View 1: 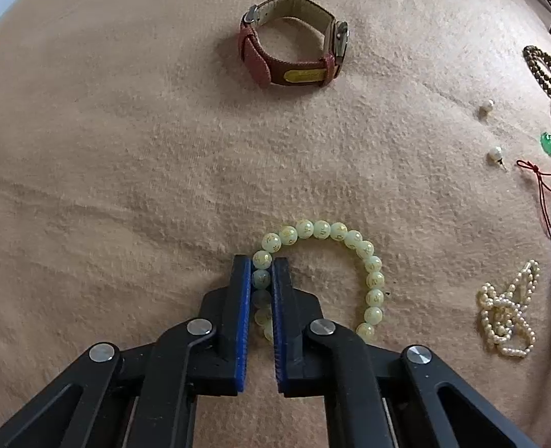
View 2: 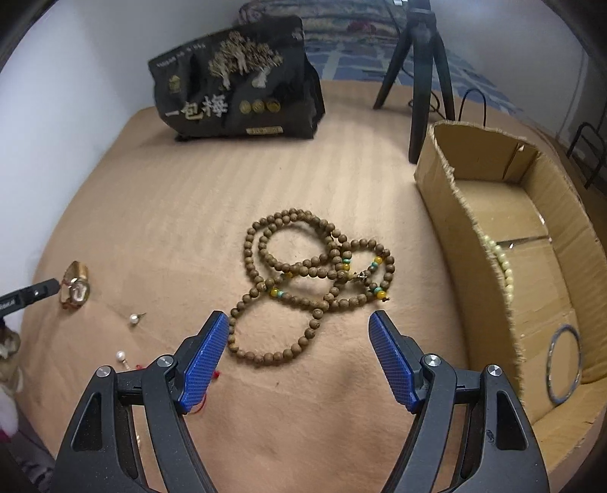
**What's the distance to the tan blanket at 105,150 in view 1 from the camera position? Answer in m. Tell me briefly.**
About 0.130 m from the camera.

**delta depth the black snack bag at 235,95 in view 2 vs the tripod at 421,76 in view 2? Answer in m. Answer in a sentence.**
The black snack bag at 235,95 in view 2 is farther by 0.063 m.

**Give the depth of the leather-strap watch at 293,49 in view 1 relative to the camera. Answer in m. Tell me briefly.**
0.156 m, roughly.

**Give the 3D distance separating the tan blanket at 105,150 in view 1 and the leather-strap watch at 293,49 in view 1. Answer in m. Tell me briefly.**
Looks like 0.115 m.

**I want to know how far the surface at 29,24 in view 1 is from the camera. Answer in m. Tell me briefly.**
0.138 m.

